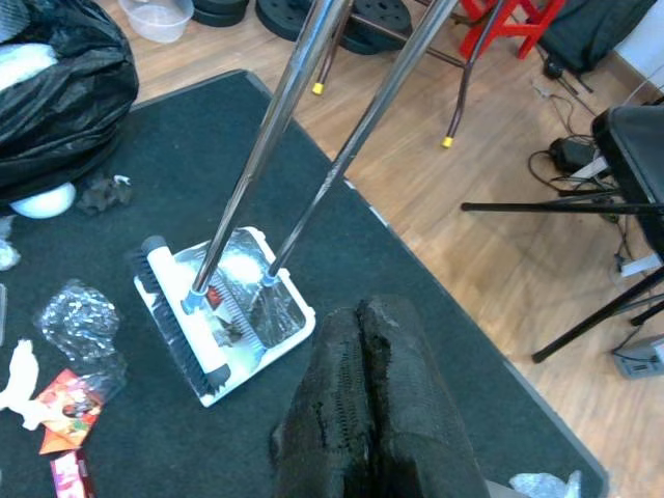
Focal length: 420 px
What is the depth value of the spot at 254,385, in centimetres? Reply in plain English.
Measured from the camera, the spot at 254,385 is 72.1 centimetres away.
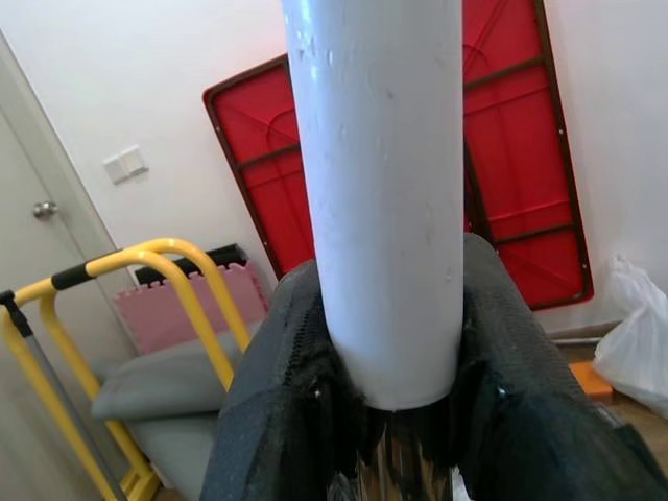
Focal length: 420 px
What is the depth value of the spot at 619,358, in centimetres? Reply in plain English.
Measured from the camera, the spot at 619,358 is 103.3 centimetres away.
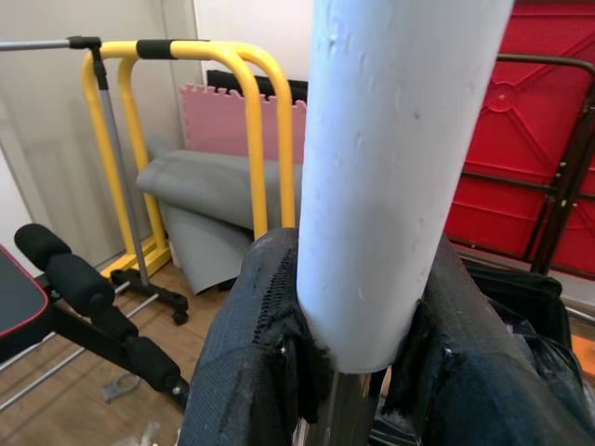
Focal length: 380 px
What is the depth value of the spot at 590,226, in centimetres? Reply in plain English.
Measured from the camera, the spot at 590,226 is 86.5 centimetres away.
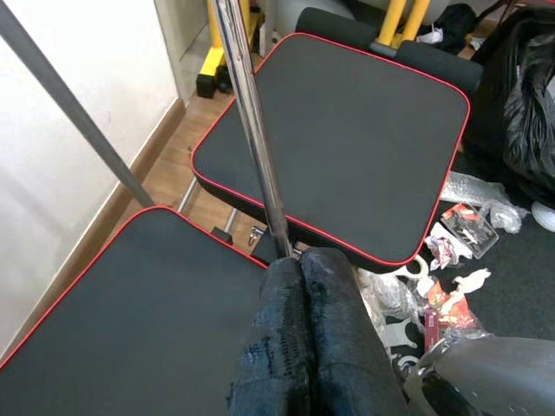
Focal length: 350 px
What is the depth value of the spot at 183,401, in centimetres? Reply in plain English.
Measured from the camera, the spot at 183,401 is 27.5 centimetres away.
